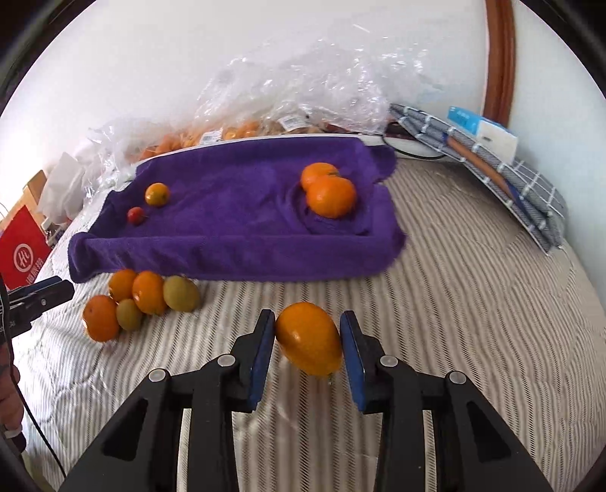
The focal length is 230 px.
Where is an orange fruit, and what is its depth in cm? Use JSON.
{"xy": [309, 338], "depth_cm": 10.1}
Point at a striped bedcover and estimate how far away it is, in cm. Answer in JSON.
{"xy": [454, 302], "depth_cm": 15.1}
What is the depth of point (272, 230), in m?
0.209
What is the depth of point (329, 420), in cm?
10.6
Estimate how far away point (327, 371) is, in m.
0.108
